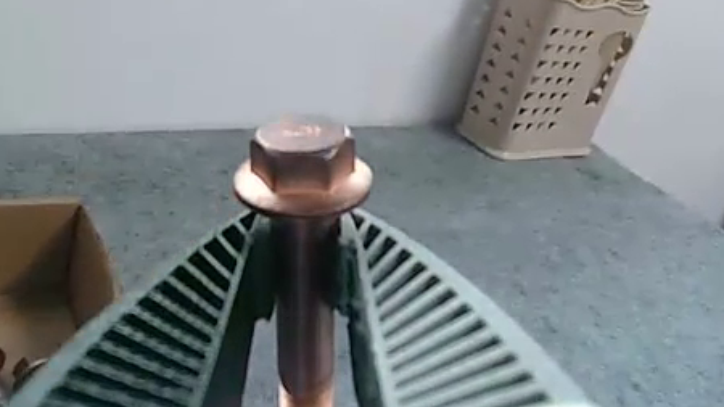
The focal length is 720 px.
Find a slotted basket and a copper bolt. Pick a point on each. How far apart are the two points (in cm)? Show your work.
Slotted basket: at (554, 55), depth ≈ 68.4 cm
Copper bolt: at (304, 176), depth ≈ 11.2 cm
Difference across the image ≈ 22.3 cm
Depth difference = 68.4 - 11.2 = 57.2 cm
Straight-line distance = sqrt(difference across the image^2 + depth difference^2) = sqrt(22.3^2 + 57.2^2) = 61.4 cm
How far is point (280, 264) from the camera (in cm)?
12.1
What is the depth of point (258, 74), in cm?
58.2
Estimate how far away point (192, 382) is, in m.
0.09
